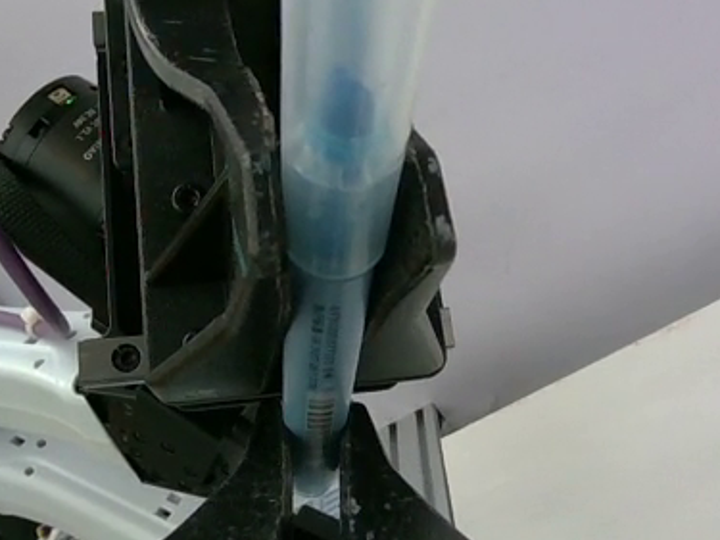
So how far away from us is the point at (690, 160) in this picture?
Roughly 624 millimetres

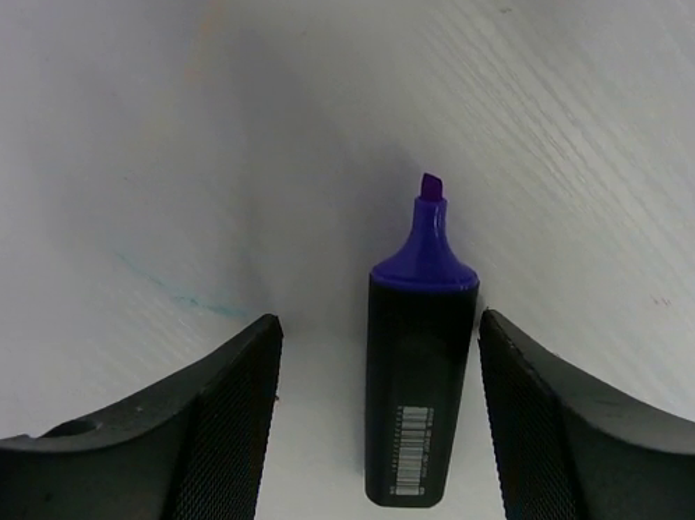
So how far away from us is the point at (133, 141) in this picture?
Roughly 137 millimetres

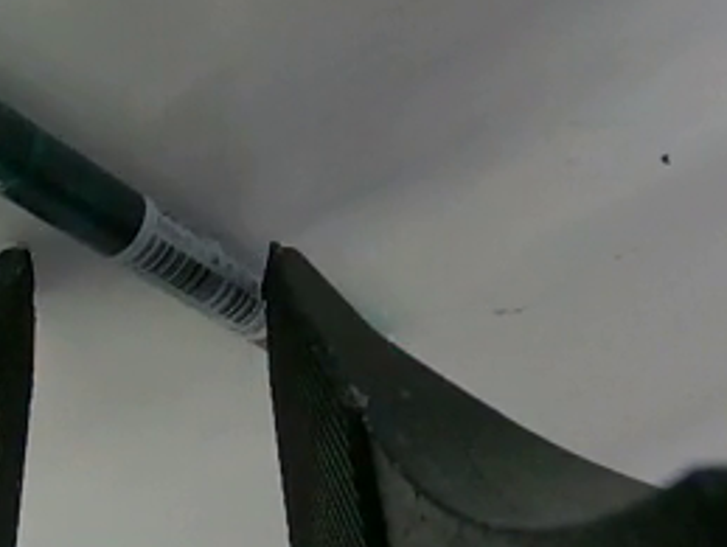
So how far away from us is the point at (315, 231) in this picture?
Roughly 166 millimetres

